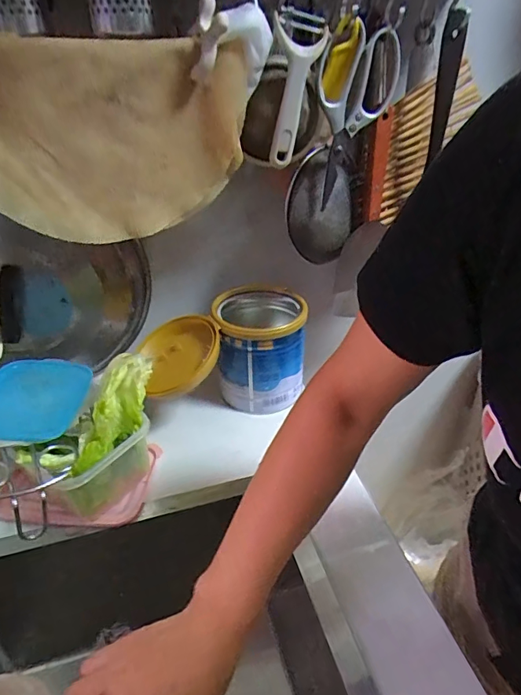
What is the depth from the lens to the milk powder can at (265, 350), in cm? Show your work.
Opposite edges: (258, 285), (258, 415)
Real size parallel to the image plane ≈ 19.0 cm
Apparent size = 415 - 285 = 130 px
Focal length ≈ 460 px
Depth = focal length · real size / apparent size = 460 · 19.0 / 130 = 67.2 cm
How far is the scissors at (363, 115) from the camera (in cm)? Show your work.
Opposite edges: (383, 26), (322, 210)
Real size parallel to the image plane ≈ 22.1 cm
Apparent size = √((383 - 322)² + (210 - 26)²) = 194 px
Depth = focal length · real size / apparent size = 460 · 22.1 / 194 = 52.4 cm
